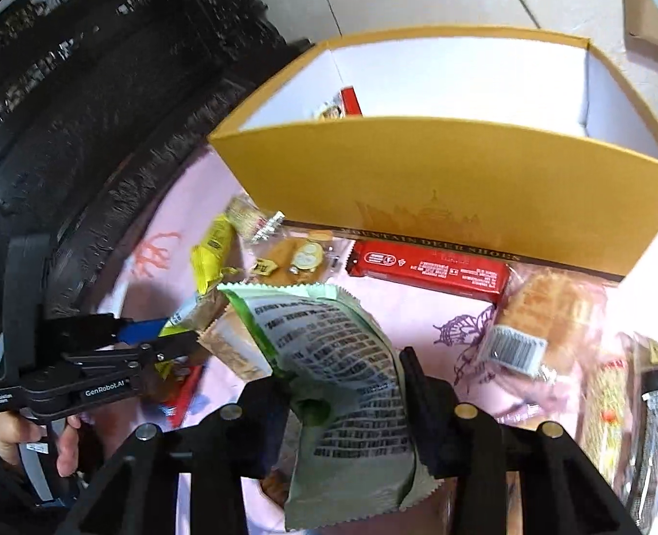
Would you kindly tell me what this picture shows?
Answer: Black gripper jaws are holding a pale green printed packet over a pink patterned cloth with wrapped snacks and an open yellow box, while a hand holds another gripper at the left.
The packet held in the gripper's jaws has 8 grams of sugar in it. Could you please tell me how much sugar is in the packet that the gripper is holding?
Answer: It has 8 grams of sugar in it.
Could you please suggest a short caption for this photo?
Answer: A black gripper holds a packet above an assortment of wrapped snacks.
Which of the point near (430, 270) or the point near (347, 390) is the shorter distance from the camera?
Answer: The point near (347, 390)
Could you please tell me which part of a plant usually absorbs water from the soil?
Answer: The roots
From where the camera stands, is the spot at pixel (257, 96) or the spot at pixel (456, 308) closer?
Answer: The spot at pixel (456, 308)
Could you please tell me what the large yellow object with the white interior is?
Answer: An open box
